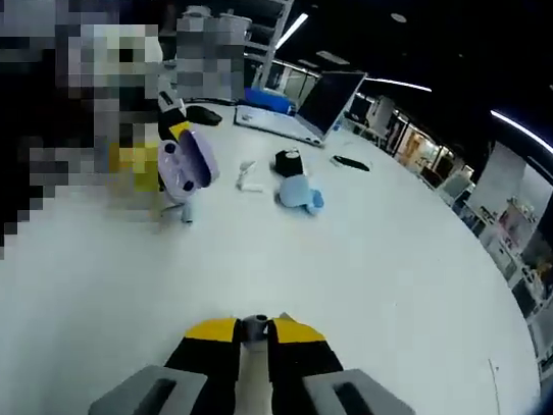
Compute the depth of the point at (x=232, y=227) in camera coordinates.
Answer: About 193 mm.
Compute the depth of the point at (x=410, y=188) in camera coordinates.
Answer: About 656 mm.
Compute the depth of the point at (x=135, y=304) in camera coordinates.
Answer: About 102 mm.
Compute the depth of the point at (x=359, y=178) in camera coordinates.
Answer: About 468 mm.
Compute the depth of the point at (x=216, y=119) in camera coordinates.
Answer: About 450 mm.
